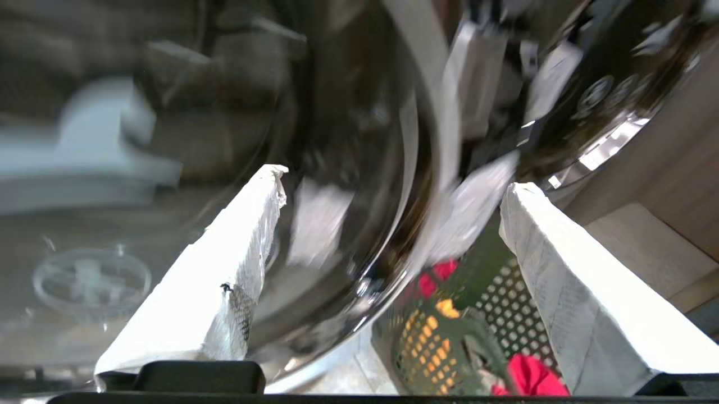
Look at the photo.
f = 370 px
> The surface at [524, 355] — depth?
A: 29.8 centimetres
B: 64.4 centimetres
B
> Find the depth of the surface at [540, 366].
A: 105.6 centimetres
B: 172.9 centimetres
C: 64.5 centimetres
C
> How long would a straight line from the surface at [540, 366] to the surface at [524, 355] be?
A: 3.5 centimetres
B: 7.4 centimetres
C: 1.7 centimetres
A
